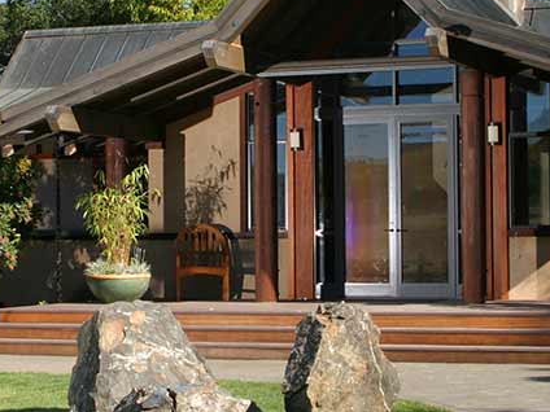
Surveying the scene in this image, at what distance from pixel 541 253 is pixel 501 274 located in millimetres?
1291

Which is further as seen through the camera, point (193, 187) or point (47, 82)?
point (47, 82)

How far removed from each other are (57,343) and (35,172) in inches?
163

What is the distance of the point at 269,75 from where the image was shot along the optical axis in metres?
15.9

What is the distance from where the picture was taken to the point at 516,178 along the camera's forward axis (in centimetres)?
1652

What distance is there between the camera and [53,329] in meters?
15.1

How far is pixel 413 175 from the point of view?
16785 mm

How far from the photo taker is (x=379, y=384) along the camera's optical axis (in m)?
8.24

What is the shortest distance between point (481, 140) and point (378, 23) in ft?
9.55

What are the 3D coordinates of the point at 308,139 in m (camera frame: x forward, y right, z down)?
(16.29, 0.42, -0.85)

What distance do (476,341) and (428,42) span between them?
3.31 m

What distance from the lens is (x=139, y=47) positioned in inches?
870

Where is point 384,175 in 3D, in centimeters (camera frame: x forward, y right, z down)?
(1687, 144, -40)

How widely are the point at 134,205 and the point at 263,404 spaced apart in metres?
6.06

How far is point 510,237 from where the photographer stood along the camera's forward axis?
54.2 ft

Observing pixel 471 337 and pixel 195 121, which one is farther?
pixel 195 121

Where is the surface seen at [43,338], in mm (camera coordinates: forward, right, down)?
(15005, -2726, 1565)

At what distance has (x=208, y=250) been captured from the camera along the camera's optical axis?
56.5 feet

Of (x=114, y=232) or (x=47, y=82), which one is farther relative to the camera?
(x=47, y=82)

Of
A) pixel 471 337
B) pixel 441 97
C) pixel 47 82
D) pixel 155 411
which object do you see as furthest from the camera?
pixel 47 82

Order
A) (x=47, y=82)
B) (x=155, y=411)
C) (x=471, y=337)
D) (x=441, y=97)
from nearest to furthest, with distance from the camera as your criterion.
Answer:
(x=155, y=411), (x=471, y=337), (x=441, y=97), (x=47, y=82)

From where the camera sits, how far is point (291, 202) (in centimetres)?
1641

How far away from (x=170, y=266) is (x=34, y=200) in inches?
85.5
